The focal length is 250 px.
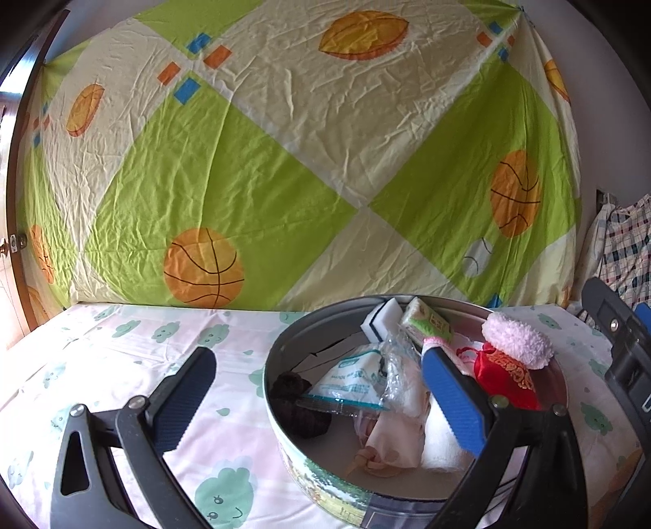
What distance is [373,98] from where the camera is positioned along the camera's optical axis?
0.28 metres

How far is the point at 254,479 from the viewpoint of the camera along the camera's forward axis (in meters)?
0.14

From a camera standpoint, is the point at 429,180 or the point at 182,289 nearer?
the point at 429,180

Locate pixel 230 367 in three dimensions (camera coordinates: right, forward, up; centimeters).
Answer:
(-10.6, 27.4, -10.8)

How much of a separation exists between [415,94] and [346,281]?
0.32 m

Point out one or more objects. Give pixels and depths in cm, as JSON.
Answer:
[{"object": "pink fluffy puff", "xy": [517, 340], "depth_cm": 14.9}, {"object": "red embroidered pouch", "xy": [503, 381], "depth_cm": 13.9}, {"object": "plastic-wrapped pack", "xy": [358, 379], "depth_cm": 17.5}, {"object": "round metal tin", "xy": [323, 483], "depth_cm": 9.4}, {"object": "sponge", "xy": [381, 320], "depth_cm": 26.0}, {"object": "green pack", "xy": [427, 324], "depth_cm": 25.7}]

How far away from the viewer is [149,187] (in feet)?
1.02

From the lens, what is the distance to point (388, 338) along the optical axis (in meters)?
0.23

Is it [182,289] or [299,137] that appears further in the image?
[182,289]

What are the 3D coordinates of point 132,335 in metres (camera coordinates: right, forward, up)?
(-0.311, 0.323, -0.095)

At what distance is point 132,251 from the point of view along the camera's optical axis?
1.146ft

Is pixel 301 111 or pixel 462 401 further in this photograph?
pixel 301 111

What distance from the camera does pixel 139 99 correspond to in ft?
0.84

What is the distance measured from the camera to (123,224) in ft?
1.08

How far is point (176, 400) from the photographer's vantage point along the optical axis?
0.230 ft

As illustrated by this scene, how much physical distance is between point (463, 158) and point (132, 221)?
0.56 meters

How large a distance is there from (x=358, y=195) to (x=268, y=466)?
1.077 ft

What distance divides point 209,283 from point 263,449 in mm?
281
